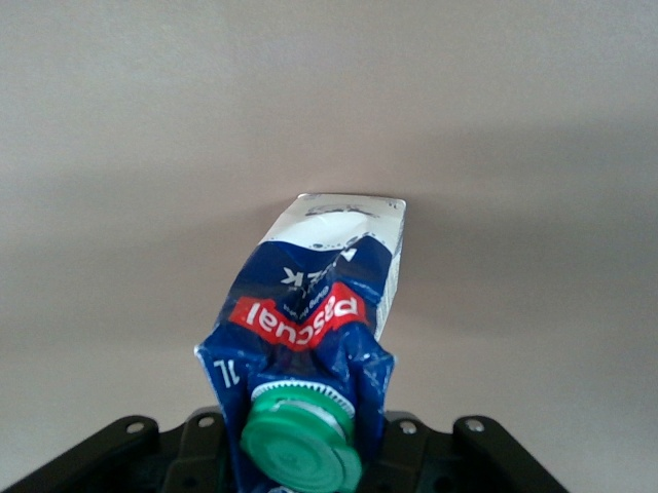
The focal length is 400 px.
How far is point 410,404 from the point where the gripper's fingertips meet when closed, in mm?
217

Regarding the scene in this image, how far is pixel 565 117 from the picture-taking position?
0.823ft

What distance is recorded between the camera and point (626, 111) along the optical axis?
247 millimetres

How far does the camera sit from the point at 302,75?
0.254 metres

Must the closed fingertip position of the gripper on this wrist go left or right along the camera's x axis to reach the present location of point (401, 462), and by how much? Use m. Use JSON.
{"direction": "right", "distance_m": 0.028}

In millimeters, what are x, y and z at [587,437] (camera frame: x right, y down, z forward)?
(226, 167, 347)

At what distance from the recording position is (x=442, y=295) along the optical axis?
1.004 ft

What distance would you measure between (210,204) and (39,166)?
0.131 m

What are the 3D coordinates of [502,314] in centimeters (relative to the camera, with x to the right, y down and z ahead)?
(13.3, 5.2, 30.8)

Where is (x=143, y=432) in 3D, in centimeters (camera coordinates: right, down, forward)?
(-5.0, 4.9, 10.5)

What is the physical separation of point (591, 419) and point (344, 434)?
334 mm

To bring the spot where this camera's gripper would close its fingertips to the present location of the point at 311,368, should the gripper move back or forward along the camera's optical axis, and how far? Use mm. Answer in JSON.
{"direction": "back", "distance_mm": 49}

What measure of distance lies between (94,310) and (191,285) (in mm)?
96

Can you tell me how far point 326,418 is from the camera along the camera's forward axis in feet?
0.348

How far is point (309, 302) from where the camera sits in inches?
5.52

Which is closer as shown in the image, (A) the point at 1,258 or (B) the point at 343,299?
(B) the point at 343,299

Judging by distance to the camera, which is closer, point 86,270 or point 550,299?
point 550,299

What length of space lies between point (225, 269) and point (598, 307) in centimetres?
28.8

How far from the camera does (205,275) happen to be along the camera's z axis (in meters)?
0.317

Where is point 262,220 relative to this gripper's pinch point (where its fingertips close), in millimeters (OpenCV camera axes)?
(-40, -80, 131)

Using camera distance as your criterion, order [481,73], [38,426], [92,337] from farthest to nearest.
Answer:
[38,426], [92,337], [481,73]

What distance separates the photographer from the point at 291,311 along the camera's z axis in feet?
0.445

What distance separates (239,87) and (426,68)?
0.121 meters

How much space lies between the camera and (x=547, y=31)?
23.4 centimetres

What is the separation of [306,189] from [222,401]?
0.190 metres

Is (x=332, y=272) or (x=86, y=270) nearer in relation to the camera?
(x=332, y=272)

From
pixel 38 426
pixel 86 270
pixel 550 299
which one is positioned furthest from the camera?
pixel 38 426
